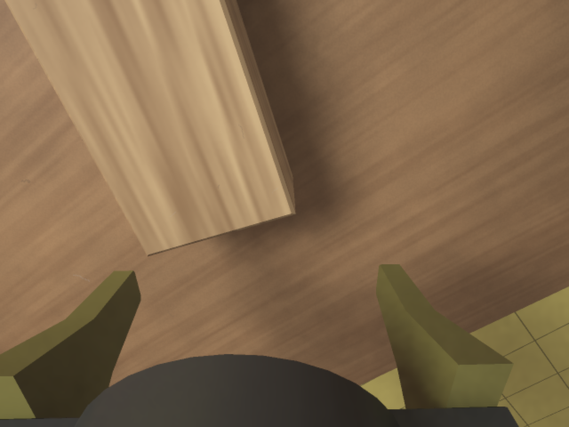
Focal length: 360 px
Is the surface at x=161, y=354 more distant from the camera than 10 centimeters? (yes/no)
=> yes
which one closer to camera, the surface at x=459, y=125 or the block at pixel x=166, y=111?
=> That would be the block at pixel x=166, y=111.
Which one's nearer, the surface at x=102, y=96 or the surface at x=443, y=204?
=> The nearer one is the surface at x=102, y=96.
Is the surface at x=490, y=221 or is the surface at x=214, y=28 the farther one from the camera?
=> I think the surface at x=490, y=221.
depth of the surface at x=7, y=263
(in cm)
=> Roughly 19 centimeters from the viewpoint.
